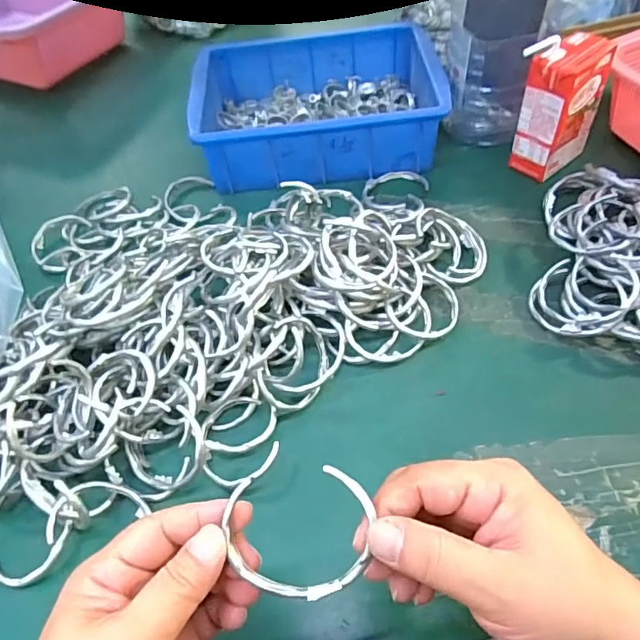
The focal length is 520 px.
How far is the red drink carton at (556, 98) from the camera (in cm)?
47.1
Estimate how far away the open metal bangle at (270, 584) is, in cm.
22.3
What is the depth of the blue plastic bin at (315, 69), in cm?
54.5
